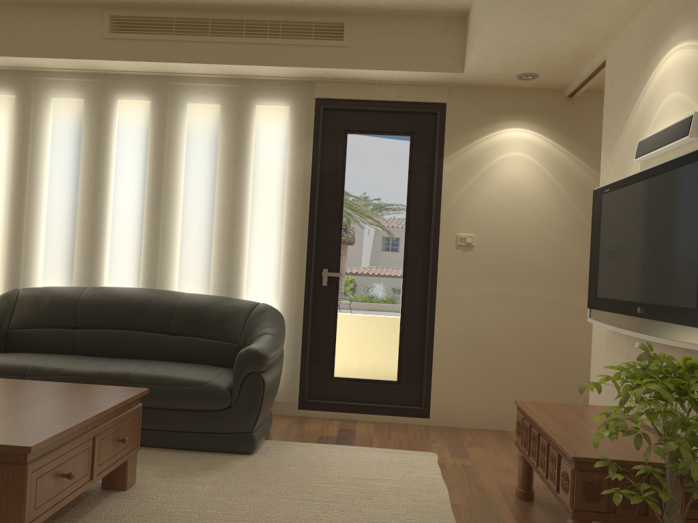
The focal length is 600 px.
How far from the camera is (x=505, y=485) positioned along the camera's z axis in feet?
11.0

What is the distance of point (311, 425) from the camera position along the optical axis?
14.4 feet

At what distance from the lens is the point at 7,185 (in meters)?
4.80

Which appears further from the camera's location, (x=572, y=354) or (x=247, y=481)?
(x=572, y=354)

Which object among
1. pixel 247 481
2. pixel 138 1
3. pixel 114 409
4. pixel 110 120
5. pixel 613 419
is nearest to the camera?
pixel 613 419

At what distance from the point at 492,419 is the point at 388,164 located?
2.10m

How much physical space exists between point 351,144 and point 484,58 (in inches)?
47.9

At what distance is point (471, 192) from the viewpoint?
15.1 feet

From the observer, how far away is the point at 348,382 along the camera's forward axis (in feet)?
15.3

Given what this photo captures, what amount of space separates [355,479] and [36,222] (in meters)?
3.28

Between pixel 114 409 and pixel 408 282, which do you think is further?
pixel 408 282

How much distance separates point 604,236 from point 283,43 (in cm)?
262

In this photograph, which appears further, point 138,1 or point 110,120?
point 110,120

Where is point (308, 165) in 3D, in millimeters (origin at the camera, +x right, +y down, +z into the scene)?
(-313, -739, 4665)

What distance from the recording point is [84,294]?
4.40 m

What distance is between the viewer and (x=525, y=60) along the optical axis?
13.1 ft

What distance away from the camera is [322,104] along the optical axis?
4688 mm

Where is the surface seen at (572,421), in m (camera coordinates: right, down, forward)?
(1.05, 0.75, 2.83)

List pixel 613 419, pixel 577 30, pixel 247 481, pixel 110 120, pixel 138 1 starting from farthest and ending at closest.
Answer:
1. pixel 110 120
2. pixel 138 1
3. pixel 577 30
4. pixel 247 481
5. pixel 613 419

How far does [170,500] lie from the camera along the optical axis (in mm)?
2883

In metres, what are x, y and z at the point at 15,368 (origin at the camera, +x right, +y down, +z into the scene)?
(-2.05, 0.66, 3.72)

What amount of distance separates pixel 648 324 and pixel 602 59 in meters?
1.92

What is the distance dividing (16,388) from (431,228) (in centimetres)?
294
